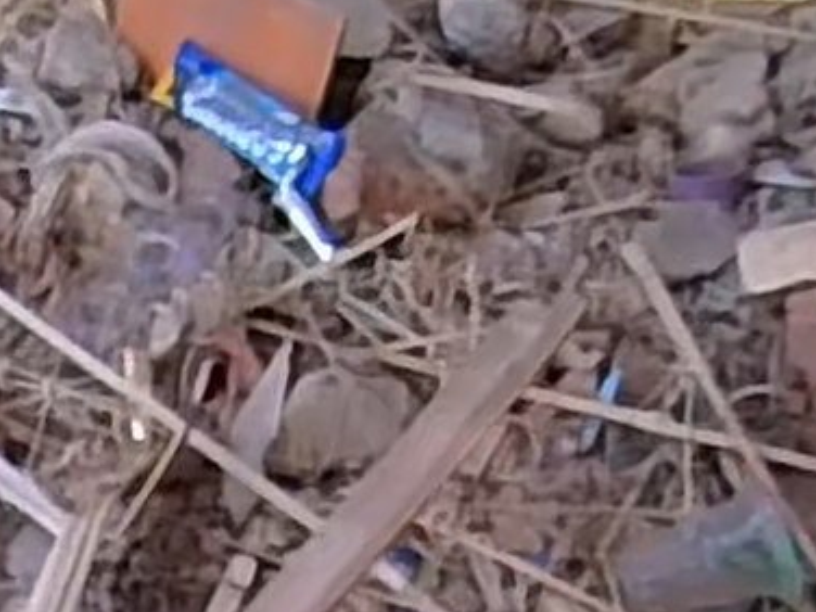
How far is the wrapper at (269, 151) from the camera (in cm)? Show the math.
Edge pixels: (170, 76), (338, 248)
Real span ≈ 15.8 cm
Span in the image = √((338 − 170)² + (248 − 76)²) = 240 px
Focal length ≈ 1750 px
Depth = focal length × real span / span in the image = 1750 × 15.8 / 240 = 115.2 cm
